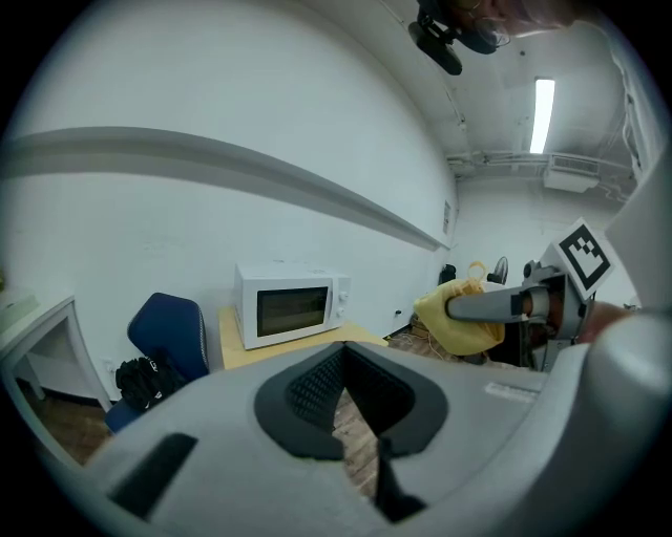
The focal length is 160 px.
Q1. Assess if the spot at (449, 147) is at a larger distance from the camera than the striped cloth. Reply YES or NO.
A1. Not in this picture

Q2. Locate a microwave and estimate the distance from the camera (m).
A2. (292, 305), 0.54 metres

